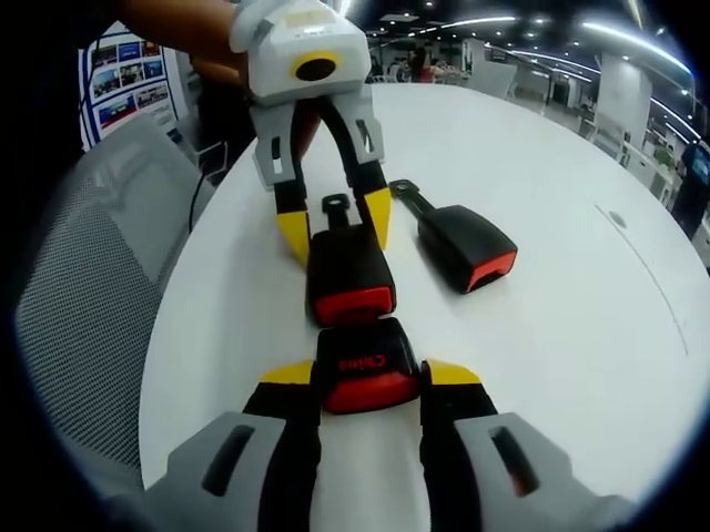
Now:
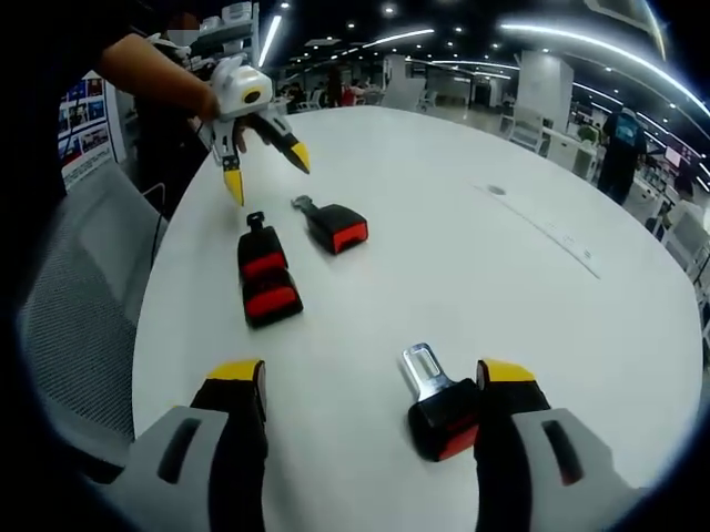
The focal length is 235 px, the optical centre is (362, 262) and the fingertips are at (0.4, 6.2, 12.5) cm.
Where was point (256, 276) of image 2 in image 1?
[341, 319]
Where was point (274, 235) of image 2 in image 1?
[376, 247]
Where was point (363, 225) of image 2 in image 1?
[512, 255]
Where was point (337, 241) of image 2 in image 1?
[477, 275]
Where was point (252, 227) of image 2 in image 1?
[331, 221]
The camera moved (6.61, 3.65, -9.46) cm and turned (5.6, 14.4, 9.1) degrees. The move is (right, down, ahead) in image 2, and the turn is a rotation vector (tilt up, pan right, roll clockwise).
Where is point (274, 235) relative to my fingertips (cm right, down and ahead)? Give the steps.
Same point in image 1: (376, 247)
Lens distortion: too large to triangulate
Estimated depth ≈ 24.1 cm
Right of the camera ≈ -9.5 cm
Down from the camera ≈ -2.9 cm
From the fingertips = (right, down, depth) - fingertips = (-9.5, -2.9, 24.1) - (0.4, 6.2, 12.5) = (-9.9, -9.1, 11.6) cm
Is that point where the fingertips would close? no
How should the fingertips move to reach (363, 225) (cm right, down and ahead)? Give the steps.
Same point in image 1: (512, 255)
Lens distortion: too large to triangulate
Estimated depth ≈ 26.0 cm
Right of the camera = (x - centre x) * depth / focal length = (363 - 362) * 26.0 / 235 = 0.1 cm
Down from the camera = (y - centre y) * depth / focal length = (225 - 262) * 26.0 / 235 = -4.1 cm
From the fingertips = (right, down, depth) - fingertips = (0.1, -4.1, 26.0) - (0.4, 6.2, 12.5) = (-0.3, -10.3, 13.5) cm
Is that point where the fingertips would close? no
